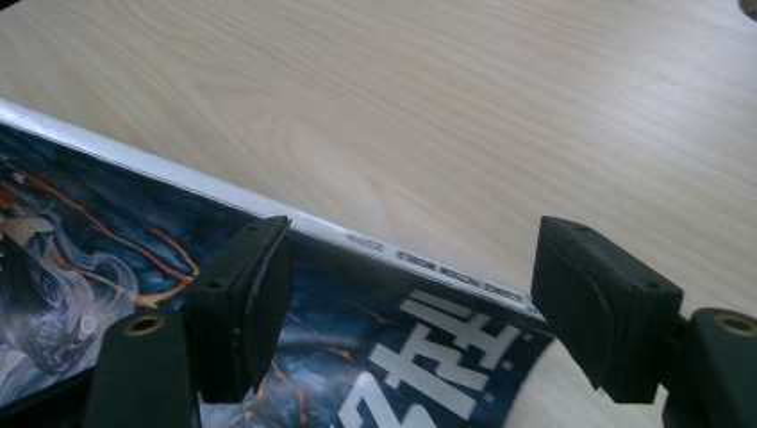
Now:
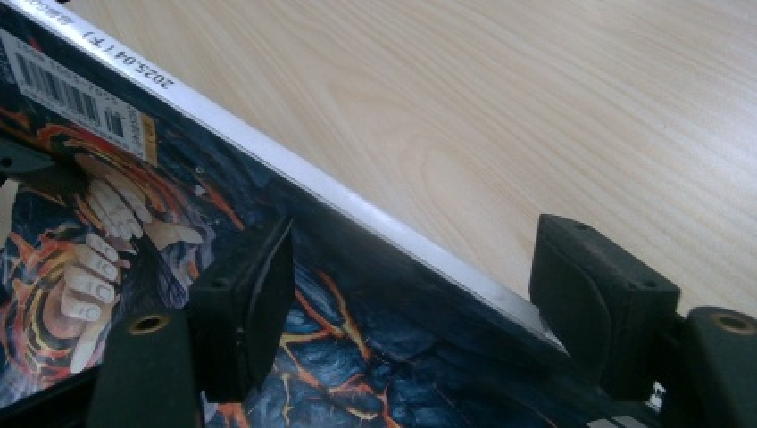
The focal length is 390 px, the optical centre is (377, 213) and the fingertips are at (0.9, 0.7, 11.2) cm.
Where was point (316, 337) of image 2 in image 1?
[177, 291]
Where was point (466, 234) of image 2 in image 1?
[330, 191]
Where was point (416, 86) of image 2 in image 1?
[277, 73]
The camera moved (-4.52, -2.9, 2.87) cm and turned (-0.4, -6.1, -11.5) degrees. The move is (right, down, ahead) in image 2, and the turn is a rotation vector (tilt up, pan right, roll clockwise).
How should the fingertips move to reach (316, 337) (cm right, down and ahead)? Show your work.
Match in image 1: (177, 291)
Lens distortion: small
Without the rotation = (177, 291) rotated by (0.4, 6.1, 11.5) degrees = (216, 249)
Shift in x = 216 - 316 = -100 px
Pixels from centre = 216 - 377 = -161 px
Depth = (focal length · move right - pixels from centre · move ahead) / shift = (390 · (-4.52) - (-161) · 2.87) / (-100) = (-1762.8 - (-462.07)) / (-100) = -1300.73 / (-100) = 13.0 cm
Right of the camera = (x - centre x) · depth / focal length = (316 - 377) · 13.0 / 390 = -2.0 cm
Down from the camera = (y - centre y) · depth / focal length = (337 - 213) · 13.0 / 390 = 4.1 cm
Offset = (right, down, depth) - fingertips = (-2.0, 4.1, 13.0) - (0.9, 0.7, 11.2) = (-2.9, 3.4, 1.8) cm
Between the fingers? no
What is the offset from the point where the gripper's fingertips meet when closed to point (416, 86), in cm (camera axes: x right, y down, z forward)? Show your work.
Match in image 1: (277, 73)
Lens distortion: small
Without the rotation = (277, 73) rotated by (0.4, 6.1, 11.5) degrees = (349, 60)
Shift in x = 349 - 416 = -67 px
Pixels from centre = 349 - 377 = -28 px
Depth = (focal length · move right - pixels from centre · move ahead) / shift = (390 · (-4.52) - (-28) · 2.87) / (-67) = (-1762.8 - (-80.36)) / (-67) = -1682.44 / (-67) = 25.1 cm
Right of the camera = (x - centre x) · depth / focal length = (416 - 377) · 25.1 / 390 = 2.5 cm
Down from the camera = (y - centre y) · depth / focal length = (86 - 213) · 25.1 / 390 = -8.2 cm
Offset = (right, down, depth) - fingertips = (2.5, -8.2, 25.1) - (0.9, 0.7, 11.2) = (1.6, -8.9, 13.9) cm
Between the fingers? no
